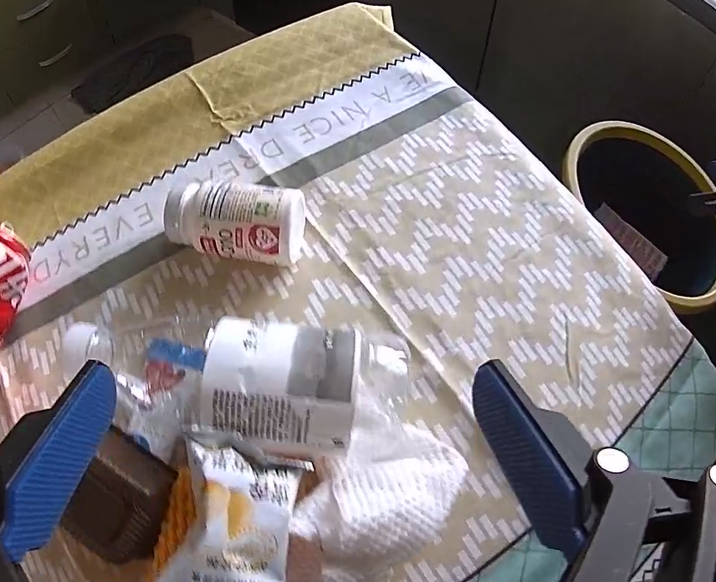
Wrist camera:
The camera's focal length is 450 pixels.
Question: Which is further off, the patterned cloth at <482, 232> or the white pill bottle at <235, 221>? Answer in a sentence.
Answer: When the patterned cloth at <482, 232> and the white pill bottle at <235, 221> are compared by camera distance, the farther is the patterned cloth.

Question: How far off is the bin at <592, 137> from whoever took this picture? [inches] Answer in a sentence.
Answer: The scene depth at the bin at <592, 137> is 16.4 in.

Question: Pick the nearer of point <419, 146> and the white label at <279, 387>. Answer in a sentence.
Answer: In this photo, of point <419, 146> and the white label at <279, 387>, the one closer to the camera is the white label at <279, 387>.

Question: Checking: how far is the brown box at <121, 505> from my camera right now? [inches] Answer in a sentence.
Answer: The range from the camera to the brown box at <121, 505> is 6.9 in.

Question: How far is the bin at <592, 137> away from the dark mat at <136, 71>? [inches] Answer in a sentence.
Answer: The distance separating the bin at <592, 137> and the dark mat at <136, 71> is roughly 62.8 in.

